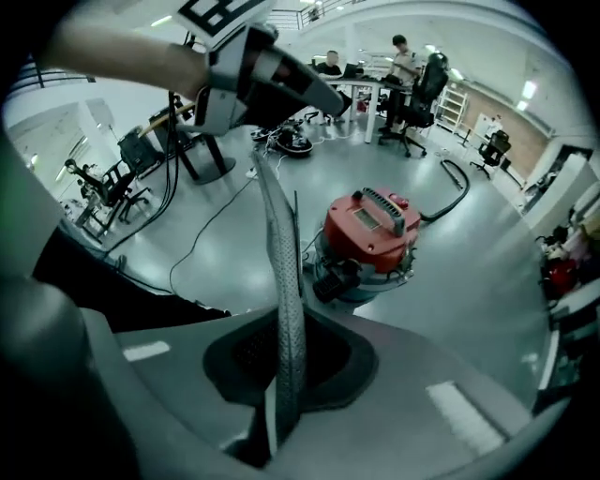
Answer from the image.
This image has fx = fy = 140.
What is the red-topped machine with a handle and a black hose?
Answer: A vacuum cleaner
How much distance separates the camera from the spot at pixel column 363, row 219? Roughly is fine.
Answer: 29 cm
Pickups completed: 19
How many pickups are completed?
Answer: 19 pickups
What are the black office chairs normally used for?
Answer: They are used for sitting on, usually at a desk.
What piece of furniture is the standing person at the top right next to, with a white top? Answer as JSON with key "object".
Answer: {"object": "desk"}
